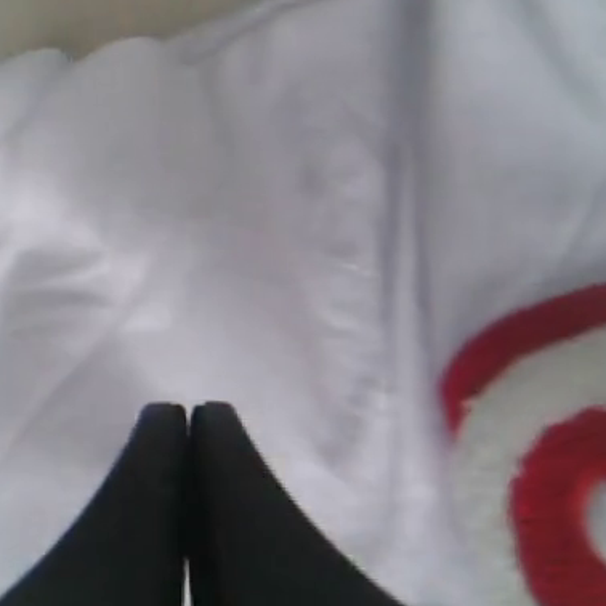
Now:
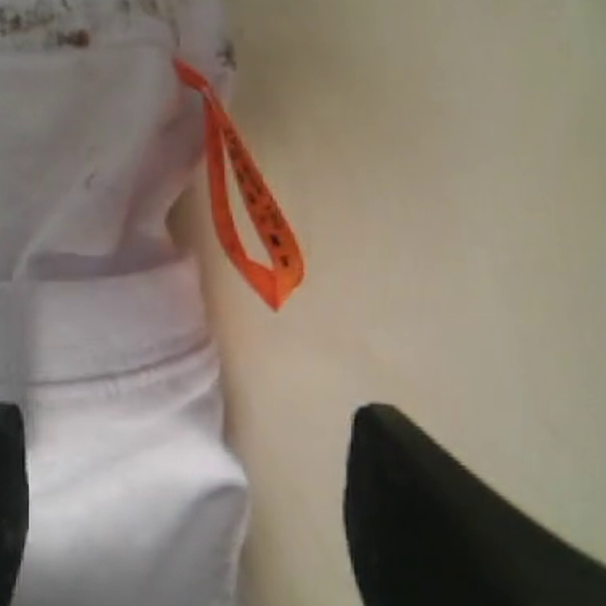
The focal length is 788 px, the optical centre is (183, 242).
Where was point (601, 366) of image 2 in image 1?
out of view
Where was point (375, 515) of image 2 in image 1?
on the gripper
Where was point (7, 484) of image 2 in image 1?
on the gripper
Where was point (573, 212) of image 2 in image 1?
out of view
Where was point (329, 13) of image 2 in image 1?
out of view
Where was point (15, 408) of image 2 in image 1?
on the gripper
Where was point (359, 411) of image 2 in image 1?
on the gripper
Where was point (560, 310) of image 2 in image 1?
out of view
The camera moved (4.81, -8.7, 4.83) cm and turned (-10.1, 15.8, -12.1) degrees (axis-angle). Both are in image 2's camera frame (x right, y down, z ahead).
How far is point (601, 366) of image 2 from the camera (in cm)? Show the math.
In image 1: out of view, so can't triangulate
Estimated depth ≈ 18.9 cm
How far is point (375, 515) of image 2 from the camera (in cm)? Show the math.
In image 1: it moves with the camera, so can't triangulate
Estimated depth ≈ 10.4 cm
